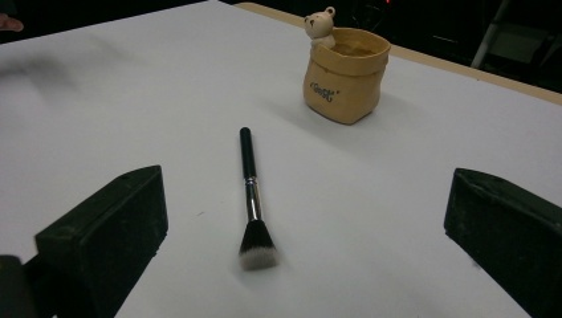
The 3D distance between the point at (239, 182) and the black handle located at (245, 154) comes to 2.8 centimetres.
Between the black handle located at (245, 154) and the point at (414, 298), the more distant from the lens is the black handle located at (245, 154).
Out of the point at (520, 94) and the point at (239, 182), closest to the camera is the point at (239, 182).
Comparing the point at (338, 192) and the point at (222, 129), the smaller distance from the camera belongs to the point at (338, 192).
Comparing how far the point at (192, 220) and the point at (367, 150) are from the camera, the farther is the point at (367, 150).
